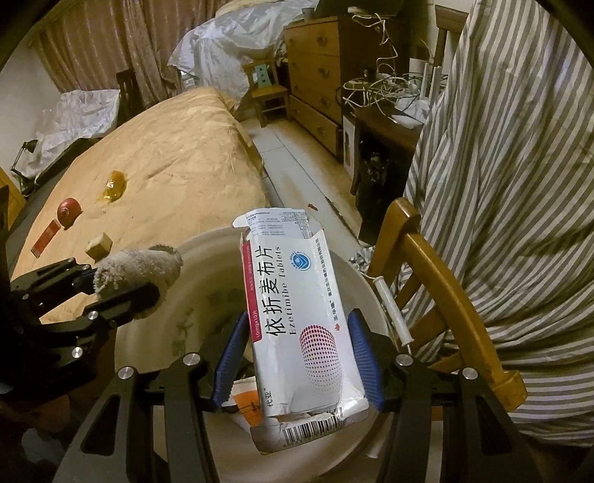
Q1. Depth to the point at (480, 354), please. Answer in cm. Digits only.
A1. 15.2

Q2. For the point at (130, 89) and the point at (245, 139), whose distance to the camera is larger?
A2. point at (130, 89)

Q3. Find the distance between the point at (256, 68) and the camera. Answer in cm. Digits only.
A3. 154.4

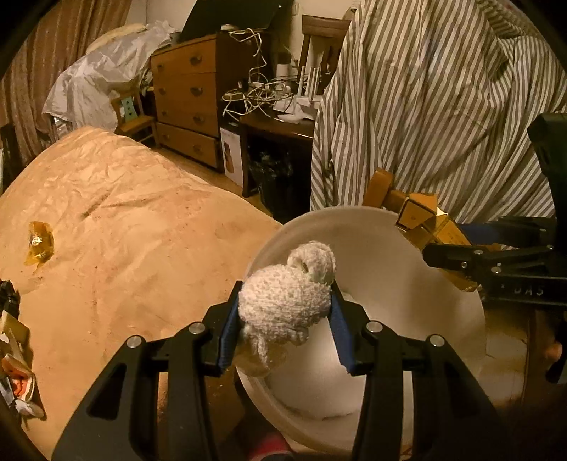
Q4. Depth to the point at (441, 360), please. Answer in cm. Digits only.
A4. 5.0

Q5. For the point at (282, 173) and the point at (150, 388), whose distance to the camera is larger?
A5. point at (282, 173)

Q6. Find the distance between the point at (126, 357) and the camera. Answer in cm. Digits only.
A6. 5.2

